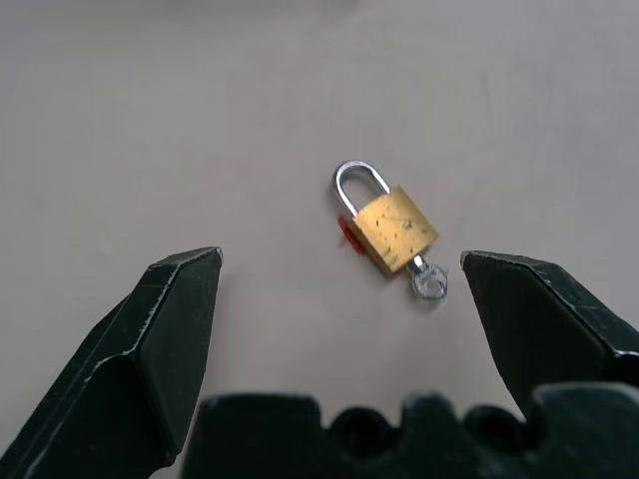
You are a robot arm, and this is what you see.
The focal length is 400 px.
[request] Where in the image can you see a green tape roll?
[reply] I can't answer that: there isn't a green tape roll in the photo.
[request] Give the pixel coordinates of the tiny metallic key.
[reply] (429, 280)
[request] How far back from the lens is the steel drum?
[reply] I can't tell, because I don't see any steel drum.
